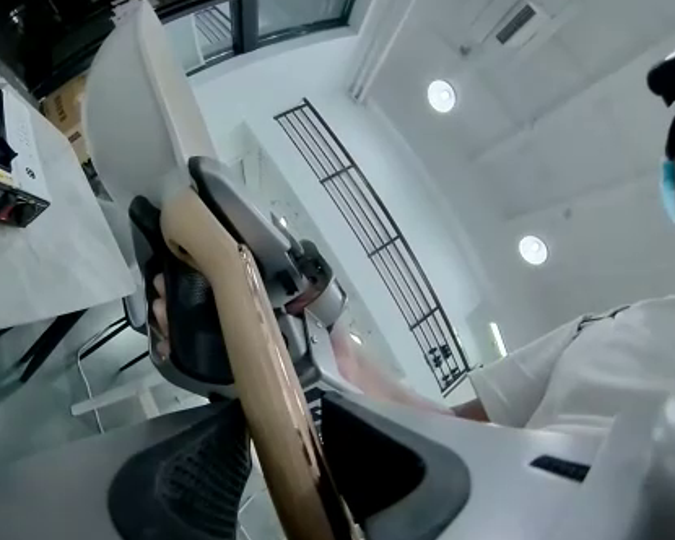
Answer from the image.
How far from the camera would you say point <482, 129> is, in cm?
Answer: 297.6 centimeters
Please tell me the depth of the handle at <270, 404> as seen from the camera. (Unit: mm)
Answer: 86 millimeters
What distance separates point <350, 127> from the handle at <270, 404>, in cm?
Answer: 424.0 centimeters
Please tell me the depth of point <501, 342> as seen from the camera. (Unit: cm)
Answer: 405.6 centimeters
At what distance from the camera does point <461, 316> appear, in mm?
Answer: 3956 millimeters
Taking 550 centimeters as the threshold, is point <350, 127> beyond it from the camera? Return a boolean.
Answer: False
